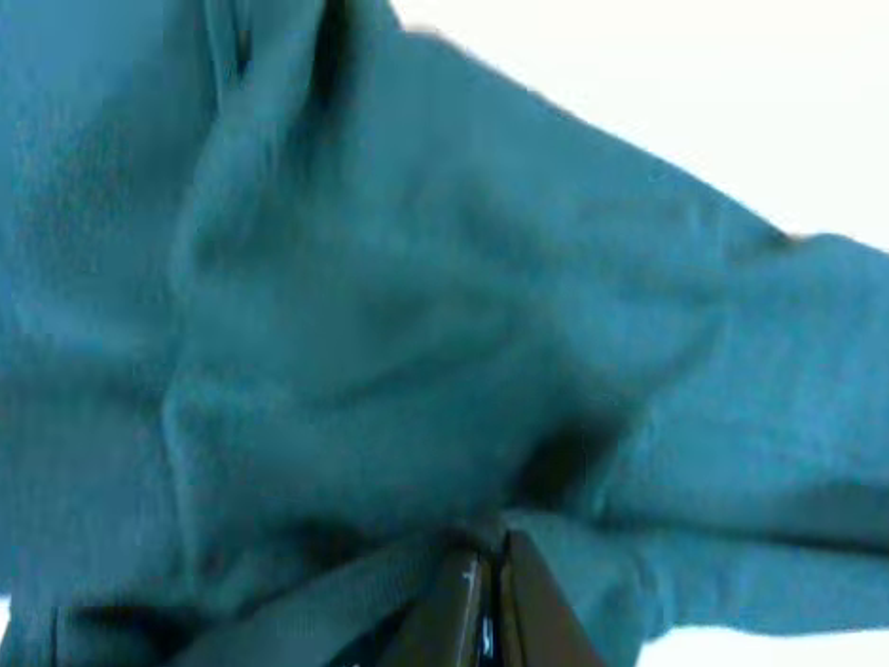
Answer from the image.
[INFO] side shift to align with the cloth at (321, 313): 5.5 centimeters left
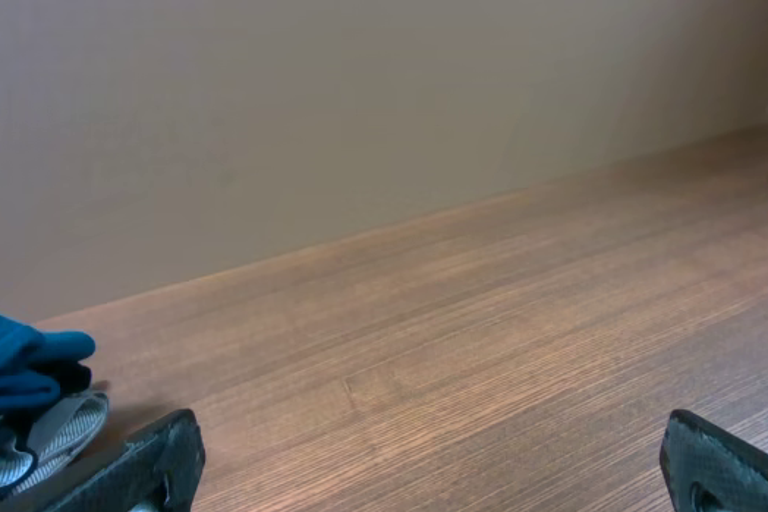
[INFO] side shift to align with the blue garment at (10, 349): 22.2 centimeters left
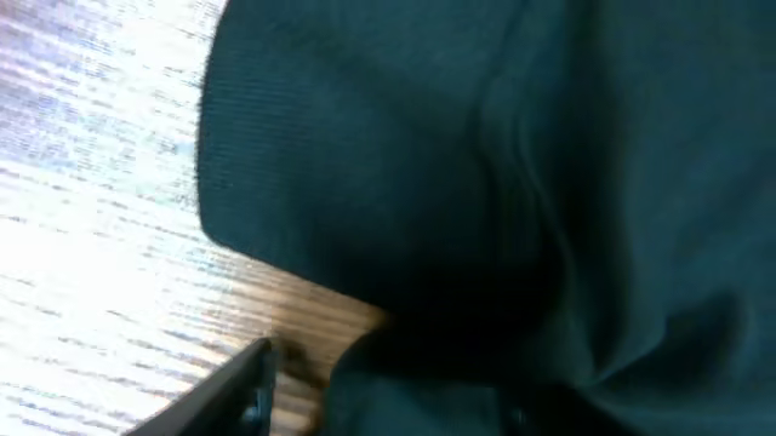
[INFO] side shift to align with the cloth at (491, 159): 2.6 centimeters right
